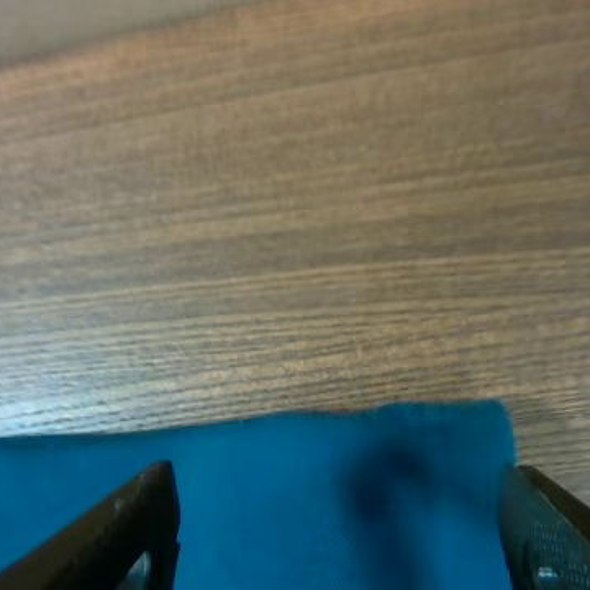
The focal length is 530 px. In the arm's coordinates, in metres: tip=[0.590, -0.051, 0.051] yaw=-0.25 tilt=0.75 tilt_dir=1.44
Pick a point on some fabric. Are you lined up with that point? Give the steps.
Fabric: at (335, 500)
Where the gripper would land, going straight down: (372, 480)
Offset right in the image ≈ -0.011 m
Offset up in the image ≈ -0.005 m
Image right, in the arm's axes = (cos(yaw), sin(yaw)) = (cos(-0.25), sin(-0.25)) = (0.969, -0.247)
Image up, in the arm's axes = (-sin(yaw), cos(yaw)) = (0.247, 0.969)
Move = offset right * image right + offset up * image up = -0.011 * (0.969, -0.247) + (-0.005) * (0.247, 0.969) = (-0.012, -0.002) m
Target = tip + move = (0.590, -0.051) + (-0.012, -0.002) = (0.578, -0.053) m
Distance to move = sqrt((-0.012)^2 + (-0.002)^2) = 0.012 m
Lined up (within 0.02 m)? 0.012 < 0.02, so yes
